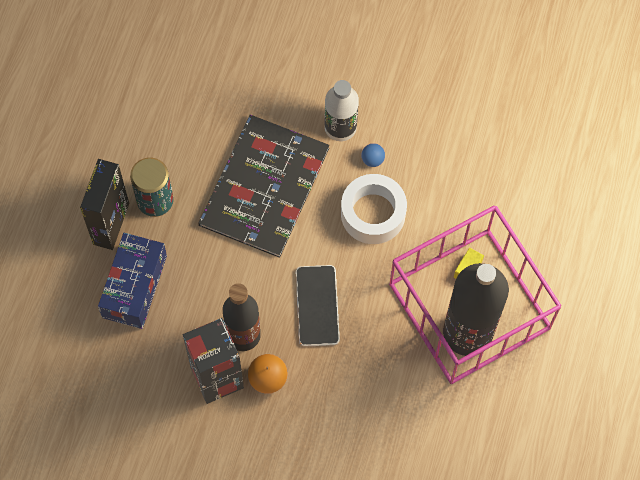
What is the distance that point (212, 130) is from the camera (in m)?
2.981

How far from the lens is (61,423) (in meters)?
2.788

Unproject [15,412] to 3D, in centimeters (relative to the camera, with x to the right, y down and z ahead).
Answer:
(-52.0, 29.5, 279.4)

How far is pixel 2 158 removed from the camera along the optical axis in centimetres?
295.9

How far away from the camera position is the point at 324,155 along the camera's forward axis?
9.677ft

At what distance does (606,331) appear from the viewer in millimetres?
2853

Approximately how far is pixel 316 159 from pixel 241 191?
0.148 meters

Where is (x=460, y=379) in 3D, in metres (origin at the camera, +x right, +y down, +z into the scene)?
(0.242, 0.240, 2.815)

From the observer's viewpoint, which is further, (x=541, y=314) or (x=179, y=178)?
(x=179, y=178)

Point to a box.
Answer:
(132, 280)

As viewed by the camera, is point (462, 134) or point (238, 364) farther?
point (462, 134)

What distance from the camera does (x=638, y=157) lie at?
2969 millimetres

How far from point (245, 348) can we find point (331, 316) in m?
0.161

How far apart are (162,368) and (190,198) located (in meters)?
0.319

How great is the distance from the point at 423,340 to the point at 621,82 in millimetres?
626

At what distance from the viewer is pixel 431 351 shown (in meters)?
2.829

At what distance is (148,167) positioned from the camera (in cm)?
282.3

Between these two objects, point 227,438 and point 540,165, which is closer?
point 227,438
